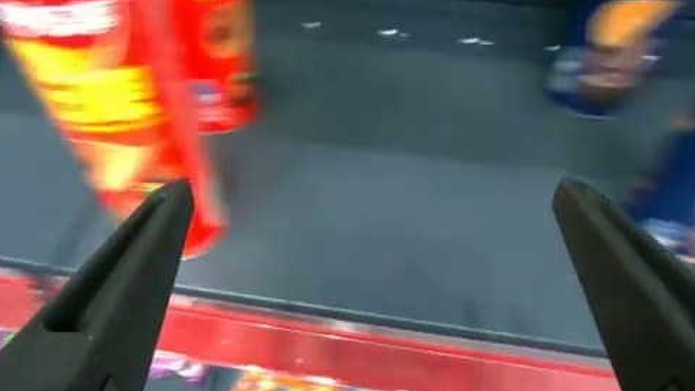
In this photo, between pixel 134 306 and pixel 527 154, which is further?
pixel 527 154

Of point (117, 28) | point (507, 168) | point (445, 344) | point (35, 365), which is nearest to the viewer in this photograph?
point (35, 365)

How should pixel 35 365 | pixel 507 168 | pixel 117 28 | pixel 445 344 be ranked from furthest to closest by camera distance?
pixel 507 168 → pixel 445 344 → pixel 117 28 → pixel 35 365

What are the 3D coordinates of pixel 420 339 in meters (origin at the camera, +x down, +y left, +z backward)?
(0.081, -0.040, -0.259)

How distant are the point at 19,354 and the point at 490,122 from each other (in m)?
0.38

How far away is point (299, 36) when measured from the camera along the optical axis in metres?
0.46

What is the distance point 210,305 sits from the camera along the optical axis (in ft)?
0.90

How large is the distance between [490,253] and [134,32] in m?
0.24

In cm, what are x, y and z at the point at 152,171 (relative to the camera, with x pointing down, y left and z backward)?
(-1.2, 9.7, -23.2)

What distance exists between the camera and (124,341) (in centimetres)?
8.0

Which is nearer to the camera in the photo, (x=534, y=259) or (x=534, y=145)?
(x=534, y=259)

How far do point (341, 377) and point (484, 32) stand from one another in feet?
1.11

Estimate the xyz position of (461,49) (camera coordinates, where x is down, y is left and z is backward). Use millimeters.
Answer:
(-139, -109, -458)

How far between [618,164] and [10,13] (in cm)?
39.5

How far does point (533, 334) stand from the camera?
0.883ft

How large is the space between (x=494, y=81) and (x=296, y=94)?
0.18 meters

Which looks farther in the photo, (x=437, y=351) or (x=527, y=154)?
(x=527, y=154)

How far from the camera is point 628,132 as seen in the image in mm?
402

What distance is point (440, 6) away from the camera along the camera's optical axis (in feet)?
1.42

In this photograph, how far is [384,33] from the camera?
453mm

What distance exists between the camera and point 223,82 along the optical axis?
1.118 feet

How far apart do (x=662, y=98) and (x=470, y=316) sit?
12.53 inches

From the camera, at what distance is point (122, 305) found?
0.261 feet
